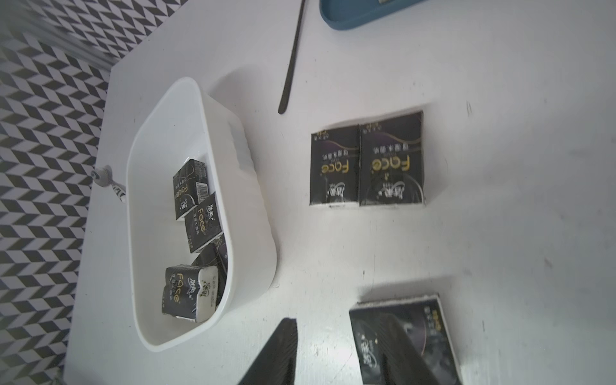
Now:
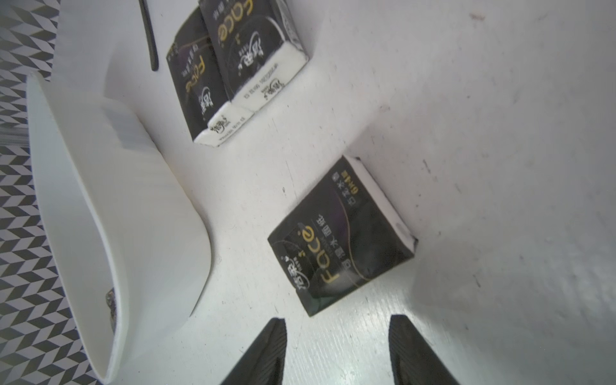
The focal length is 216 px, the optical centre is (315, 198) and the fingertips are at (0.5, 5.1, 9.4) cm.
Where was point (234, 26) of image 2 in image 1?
[387, 168]
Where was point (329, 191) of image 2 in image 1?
[418, 316]
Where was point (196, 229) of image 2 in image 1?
[272, 256]
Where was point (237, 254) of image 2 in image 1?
[297, 291]
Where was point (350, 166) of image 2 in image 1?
[440, 311]
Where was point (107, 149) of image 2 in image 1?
[231, 166]
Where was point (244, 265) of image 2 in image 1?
[301, 303]
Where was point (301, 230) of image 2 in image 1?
[385, 328]
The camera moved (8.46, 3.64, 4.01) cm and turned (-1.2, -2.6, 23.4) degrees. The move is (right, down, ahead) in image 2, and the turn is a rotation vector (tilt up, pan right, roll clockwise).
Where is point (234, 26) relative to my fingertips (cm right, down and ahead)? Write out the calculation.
Match in image 1: (387, 168)
Lens distortion: small
Corrected for the turn = (387, 168) rotated by (1.2, 2.6, -23.4) degrees = (379, 134)
Parallax in x = 379 − 234 = 145 px
Pixels from centre = 379 − 315 = 64 px
Depth = (focal length × move right − pixels from centre × move ahead) ÷ parallax = (216 × 8.46 − 64 × 4.01) ÷ 145 = (1827.36 − 256.64) ÷ 145 = 1570.72 ÷ 145 = 10.8 cm
Right of the camera ≈ -4.1 cm
Down from the camera ≈ -8.0 cm
From the fingertips = (right, down, depth) − fingertips = (-4.1, -8.0, 10.8) − (0.5, 5.1, 9.4) = (-4.6, -13.1, 1.4) cm
Between the fingers? no
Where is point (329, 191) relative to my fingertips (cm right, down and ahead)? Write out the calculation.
Match in image 1: (418, 316)
Lens distortion: small
Corrected for the turn = (418, 316) rotated by (1.2, 2.6, -23.4) degrees = (468, 260)
Parallax in x = 468 − 329 = 139 px
Pixels from centre = 468 − 315 = 153 px
Depth = (focal length × move right − pixels from centre × move ahead) ÷ parallax = (216 × 8.46 − 153 × 4.01) ÷ 139 = (1827.36 − 613.53) ÷ 139 = 1213.83 ÷ 139 = 8.7 cm
Right of the camera = (x − centre x) × depth ÷ focal length = (329 − 315) × 8.7 ÷ 216 = 0.6 cm
Down from the camera = (y − centre y) × depth ÷ focal length = (191 − 198) × 8.7 ÷ 216 = -0.3 cm
From the fingertips = (right, down, depth) − fingertips = (0.6, -0.3, 8.7) − (0.5, 5.1, 9.4) = (0.1, -5.4, -0.7) cm
Between the fingers? no
